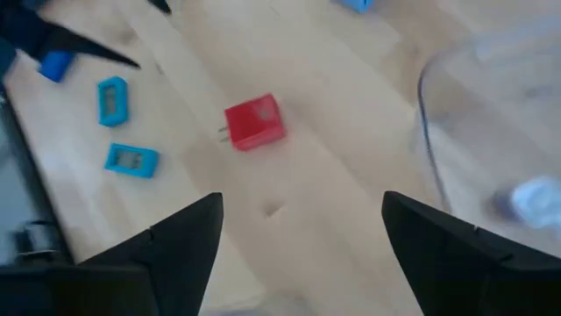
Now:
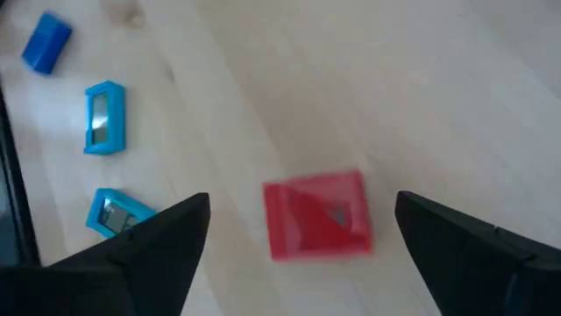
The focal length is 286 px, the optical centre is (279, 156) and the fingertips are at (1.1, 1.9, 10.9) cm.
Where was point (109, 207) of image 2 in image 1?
[121, 153]
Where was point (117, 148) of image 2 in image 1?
[124, 118]
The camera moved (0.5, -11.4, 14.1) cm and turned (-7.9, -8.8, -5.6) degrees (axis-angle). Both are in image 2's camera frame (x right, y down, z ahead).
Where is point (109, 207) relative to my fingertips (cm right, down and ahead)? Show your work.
In image 1: (121, 153)
Lens distortion: small
With the camera's turn undone = (121, 153) rotated by (7.9, 8.8, 5.6) degrees = (175, 102)
Shift in y = 102 - 207 = -105 px
Pixels from centre = 102 - 156 = -54 px
Depth = (focal length × move down - pixels from centre × move ahead) / shift = (286 × (-11.4) - (-54) × 14.1) / (-105) = (-3260.4 - (-761.4)) / (-105) = -2499 / (-105) = 23.8 cm
Right of the camera ≈ -14.3 cm
Down from the camera ≈ 4.3 cm
Offset = (right, down, depth) - fingertips = (-14.3, 4.3, 23.8) - (1.1, 1.9, 10.9) = (-15.4, 2.4, 12.9) cm
Between the fingers? no
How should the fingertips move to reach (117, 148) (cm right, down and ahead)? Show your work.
In image 1: (124, 118)
Lens distortion: small
With the camera's turn undone = (124, 118) rotated by (7.9, 8.8, 5.6) degrees = (179, 68)
Shift in y = 68 - 148 = -80 px
Pixels from centre = 68 - 156 = -88 px
Depth = (focal length × move down - pixels from centre × move ahead) / shift = (286 × (-11.4) - (-88) × 14.1) / (-80) = (-3260.4 - (-1240.8)) / (-80) = -2019.6 / (-80) = 25.2 cm
Right of the camera = (x - centre x) × depth / focal length = (117 - 279) × 25.2 / 286 = -14.3 cm
Down from the camera = (y - centre y) × depth / focal length = (148 - 156) × 25.2 / 286 = -0.7 cm
Offset = (right, down, depth) - fingertips = (-14.3, -0.7, 25.2) - (1.1, 1.9, 10.9) = (-15.4, -2.6, 14.3) cm
Between the fingers? no
